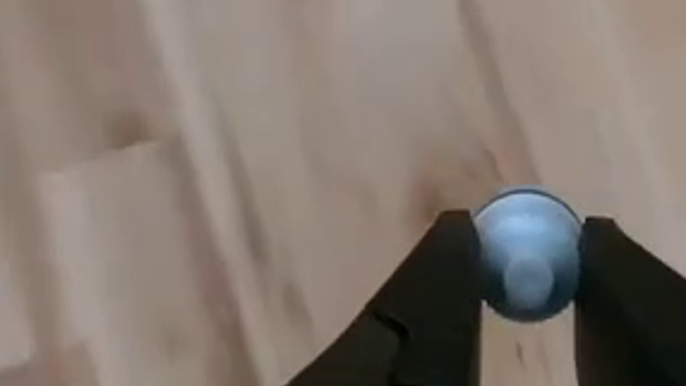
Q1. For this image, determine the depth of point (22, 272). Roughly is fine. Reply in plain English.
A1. Point (22, 272) sits about 244 millimeters away.

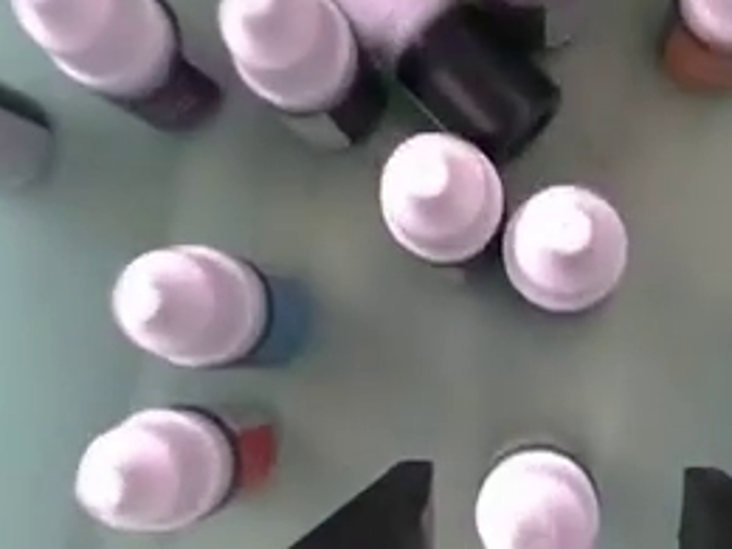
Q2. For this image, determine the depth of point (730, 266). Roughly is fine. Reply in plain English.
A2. Point (730, 266) sits about 155 millimeters away.

